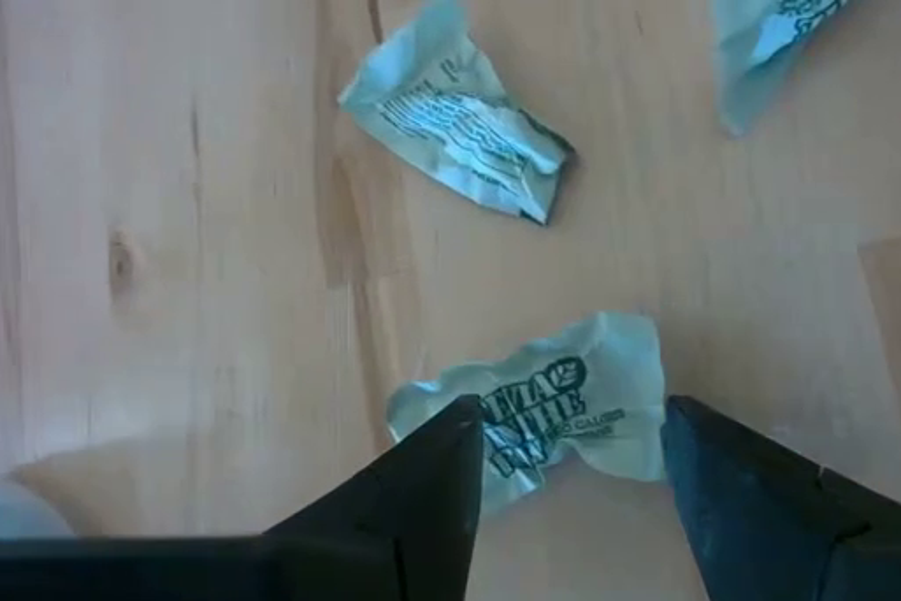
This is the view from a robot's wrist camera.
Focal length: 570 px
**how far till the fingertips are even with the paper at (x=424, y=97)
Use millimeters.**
The paper at (x=424, y=97): 30 millimeters.

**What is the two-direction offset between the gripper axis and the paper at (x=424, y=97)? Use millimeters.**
You'd move 31 millimeters to the left and 59 millimeters up.

